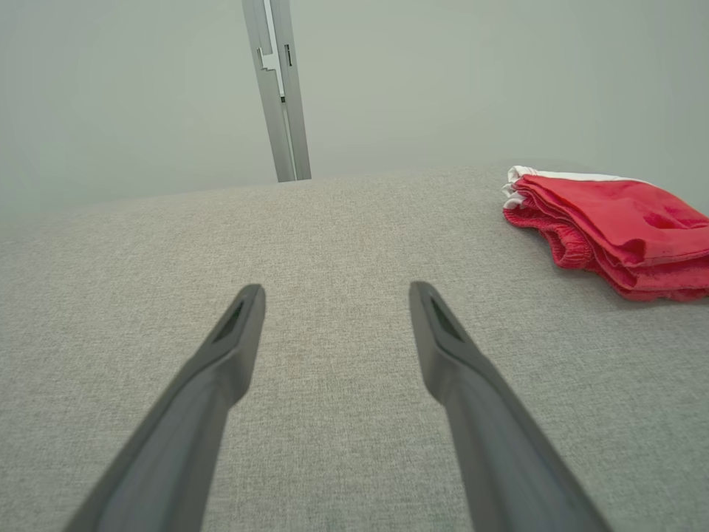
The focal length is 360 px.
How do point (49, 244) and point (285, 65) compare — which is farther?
point (285, 65)

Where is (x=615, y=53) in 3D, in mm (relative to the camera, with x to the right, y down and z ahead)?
(476, -388, 679)

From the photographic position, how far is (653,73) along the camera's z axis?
2.301ft

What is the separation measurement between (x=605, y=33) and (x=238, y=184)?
74.7cm

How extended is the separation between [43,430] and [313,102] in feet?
2.172

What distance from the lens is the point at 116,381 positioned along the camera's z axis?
21.6 centimetres

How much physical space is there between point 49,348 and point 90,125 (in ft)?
2.075

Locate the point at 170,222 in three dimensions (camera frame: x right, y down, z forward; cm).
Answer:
(-20.2, -4.7, 38.1)

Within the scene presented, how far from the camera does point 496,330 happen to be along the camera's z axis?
0.242 metres

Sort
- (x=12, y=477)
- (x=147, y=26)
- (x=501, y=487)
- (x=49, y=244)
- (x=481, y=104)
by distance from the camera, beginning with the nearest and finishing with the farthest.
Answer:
1. (x=501, y=487)
2. (x=12, y=477)
3. (x=49, y=244)
4. (x=147, y=26)
5. (x=481, y=104)

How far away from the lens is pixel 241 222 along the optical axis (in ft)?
1.221

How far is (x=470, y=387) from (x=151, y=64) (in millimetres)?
783

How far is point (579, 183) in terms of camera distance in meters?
0.342

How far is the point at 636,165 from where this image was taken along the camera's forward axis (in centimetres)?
81.1

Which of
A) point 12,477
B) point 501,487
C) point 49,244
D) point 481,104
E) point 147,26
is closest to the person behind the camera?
point 501,487

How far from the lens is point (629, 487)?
0.175m

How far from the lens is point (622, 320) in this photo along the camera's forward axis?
0.248 meters

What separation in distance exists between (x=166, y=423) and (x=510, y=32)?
79.8 cm

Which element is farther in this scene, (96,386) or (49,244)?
(49,244)

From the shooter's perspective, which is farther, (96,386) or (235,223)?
(235,223)

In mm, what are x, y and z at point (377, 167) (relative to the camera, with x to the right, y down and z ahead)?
(47, -211, 784)

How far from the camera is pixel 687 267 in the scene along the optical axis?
245 mm

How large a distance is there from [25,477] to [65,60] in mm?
746
